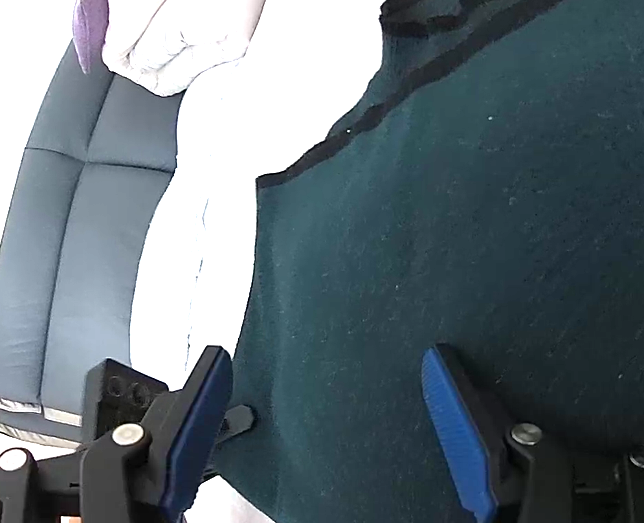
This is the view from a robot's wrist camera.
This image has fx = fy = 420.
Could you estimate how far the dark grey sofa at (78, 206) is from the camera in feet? That's 4.1 feet.
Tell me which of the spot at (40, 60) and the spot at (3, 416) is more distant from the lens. Looks like the spot at (40, 60).
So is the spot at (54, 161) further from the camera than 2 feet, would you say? Yes.
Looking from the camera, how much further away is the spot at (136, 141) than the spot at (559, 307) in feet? It's 4.1 feet deeper.
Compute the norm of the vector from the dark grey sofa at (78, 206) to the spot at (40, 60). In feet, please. The distance is about 2.5 feet.
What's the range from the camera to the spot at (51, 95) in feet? Maybe 4.1 feet.
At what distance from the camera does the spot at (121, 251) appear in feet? I'd say 4.2 feet.
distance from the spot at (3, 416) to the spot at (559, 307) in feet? About 5.5 feet.
